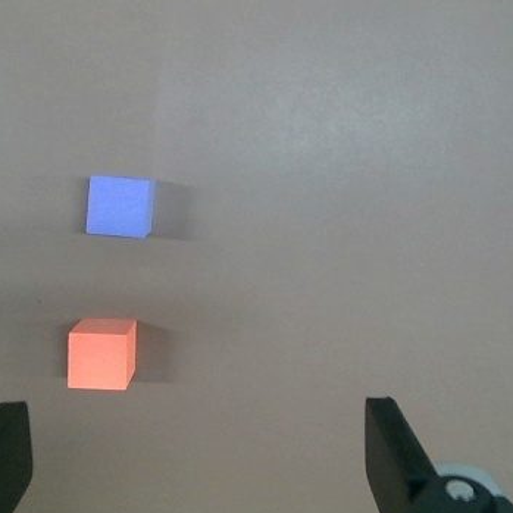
Q: If you stood in front of the camera looking at it, would the blue block at pixel x=119, y=200 be on your left?
A: No
Q: Suppose the image is a map with north at the top. Is the blue block at pixel x=119, y=200 north of the orange block at pixel x=103, y=343?
A: Yes
Q: With the gripper at the image centre, which of its sides is less likely to bump the blue block at pixel x=119, y=200, left or right?
A: Right
